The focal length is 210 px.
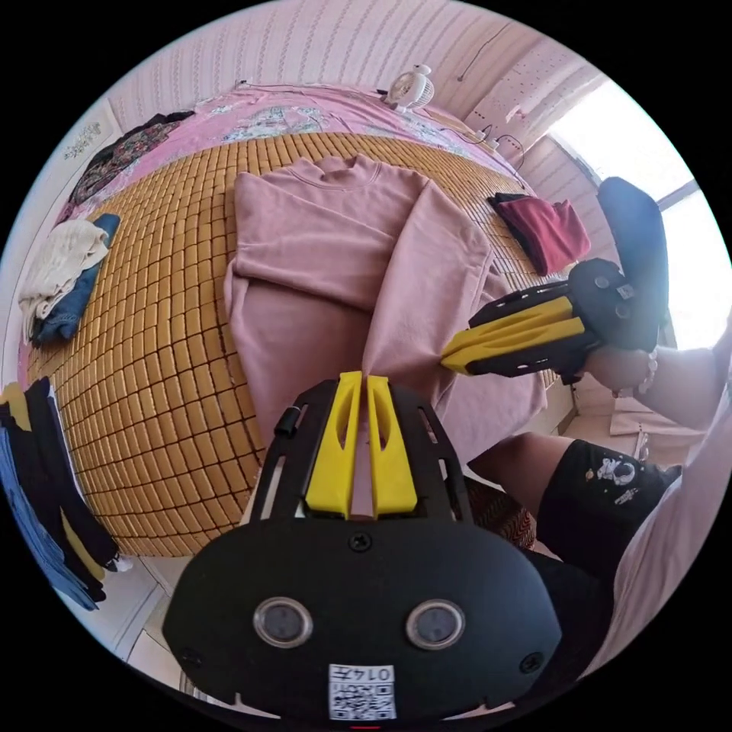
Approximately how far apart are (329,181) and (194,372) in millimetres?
427

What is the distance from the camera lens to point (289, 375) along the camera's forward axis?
256mm

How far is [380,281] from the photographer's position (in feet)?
1.004

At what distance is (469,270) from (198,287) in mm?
476

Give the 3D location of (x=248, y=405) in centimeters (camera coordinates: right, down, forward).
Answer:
(-15.4, 4.2, 24.7)

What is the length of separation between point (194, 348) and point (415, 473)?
309mm

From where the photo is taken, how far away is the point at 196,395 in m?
0.227

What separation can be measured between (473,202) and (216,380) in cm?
77.6

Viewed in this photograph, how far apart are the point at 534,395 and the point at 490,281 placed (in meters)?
0.262

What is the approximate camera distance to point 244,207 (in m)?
0.253

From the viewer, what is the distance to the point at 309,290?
0.274 meters

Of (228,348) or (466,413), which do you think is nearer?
(228,348)

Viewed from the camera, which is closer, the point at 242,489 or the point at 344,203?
the point at 242,489

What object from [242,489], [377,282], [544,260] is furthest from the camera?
[544,260]

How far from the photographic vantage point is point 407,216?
0.365 m

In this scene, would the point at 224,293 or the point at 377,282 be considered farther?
the point at 377,282

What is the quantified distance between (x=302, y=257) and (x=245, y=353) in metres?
0.159

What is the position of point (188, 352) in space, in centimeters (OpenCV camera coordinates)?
(-24.9, -2.7, 23.1)

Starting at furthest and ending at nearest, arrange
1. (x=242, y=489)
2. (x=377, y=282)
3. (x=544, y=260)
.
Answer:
(x=544, y=260) → (x=377, y=282) → (x=242, y=489)

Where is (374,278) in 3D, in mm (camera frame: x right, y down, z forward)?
(8, -141, 305)

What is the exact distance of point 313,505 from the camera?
0.059 m

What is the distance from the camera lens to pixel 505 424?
1.178 ft

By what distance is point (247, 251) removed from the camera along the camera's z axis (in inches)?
9.62
